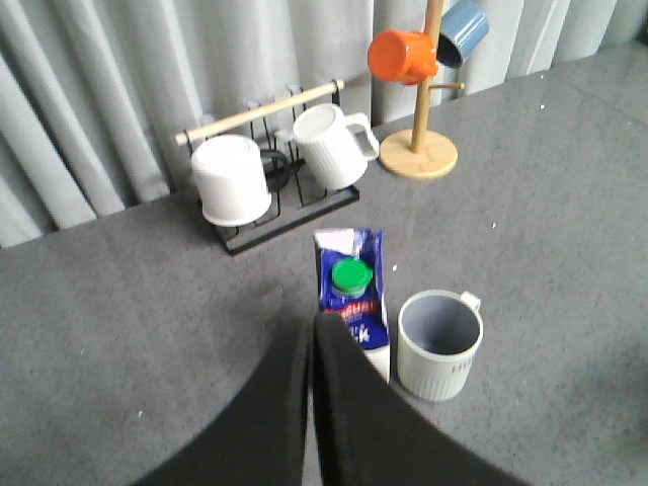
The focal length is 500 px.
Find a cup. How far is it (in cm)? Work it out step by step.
Position in the image: (439, 321)
Endpoints: (438, 400), (441, 291)
Size in the image = sqrt((441 - 438)^2 + (400 - 291)^2) = 109 px
Physical size ≈ 11.8 cm
Distance = focal length * physical size / size in the image = 500 * 11.8 / 109 = 54.1 cm
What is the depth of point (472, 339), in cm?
51.2
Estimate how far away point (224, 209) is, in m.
0.641
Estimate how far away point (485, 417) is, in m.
0.528
